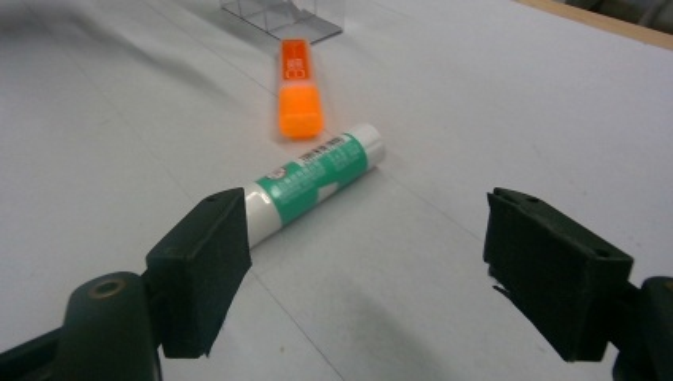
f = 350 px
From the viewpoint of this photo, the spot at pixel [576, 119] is 236 mm away.
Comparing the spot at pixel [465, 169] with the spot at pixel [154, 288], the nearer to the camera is the spot at pixel [154, 288].
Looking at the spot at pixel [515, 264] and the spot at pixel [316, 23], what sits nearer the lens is the spot at pixel [515, 264].
